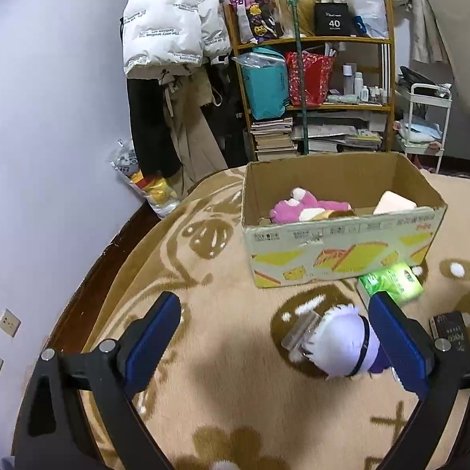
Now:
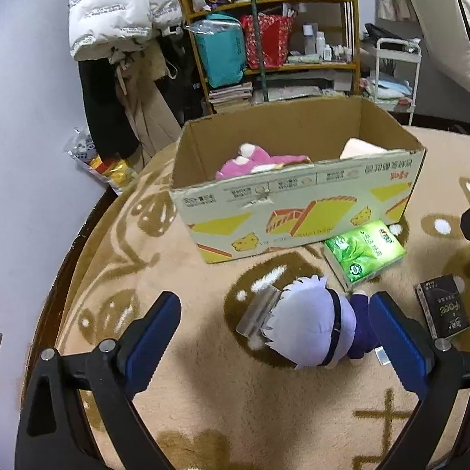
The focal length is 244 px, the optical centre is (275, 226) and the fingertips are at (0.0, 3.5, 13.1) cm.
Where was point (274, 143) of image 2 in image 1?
[320, 188]
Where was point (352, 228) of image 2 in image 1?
[381, 268]
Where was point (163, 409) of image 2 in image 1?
[205, 408]
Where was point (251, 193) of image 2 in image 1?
[308, 235]
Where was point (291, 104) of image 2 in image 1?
[337, 156]
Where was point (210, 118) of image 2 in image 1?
[268, 162]
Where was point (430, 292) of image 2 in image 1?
[441, 324]
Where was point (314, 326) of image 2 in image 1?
[348, 343]
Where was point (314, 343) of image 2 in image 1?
[345, 357]
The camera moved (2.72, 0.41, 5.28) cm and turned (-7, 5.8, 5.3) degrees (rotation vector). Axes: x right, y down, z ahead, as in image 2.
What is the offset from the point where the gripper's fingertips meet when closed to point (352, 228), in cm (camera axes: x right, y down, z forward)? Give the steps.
Same point in image 1: (381, 268)
Lens distortion: small
Corrected for the turn = (381, 268) rotated by (7, -5.8, -5.3) degrees = (354, 228)
Parallax in x = 354 - 352 = 2 px, too small to triangulate
Depth: about 26.6 cm
Right of the camera: about 8.7 cm
Down from the camera: about 0.3 cm
Offset = (right, down, depth) - fingertips = (8.7, 0.3, 26.6) - (0.0, 3.5, 13.1) = (8.7, -3.2, 13.5) cm
Between the fingers? no
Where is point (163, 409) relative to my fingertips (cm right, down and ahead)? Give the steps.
Same point in image 1: (205, 408)
Lens distortion: too large to triangulate
Depth: about 16.7 cm
Right of the camera: about -10.9 cm
Down from the camera: about 17.9 cm
Offset = (right, down, depth) - fingertips = (-10.9, 17.9, 16.7) - (0.0, 3.5, 13.1) = (-10.9, 14.4, 3.6) cm
Between the fingers? no
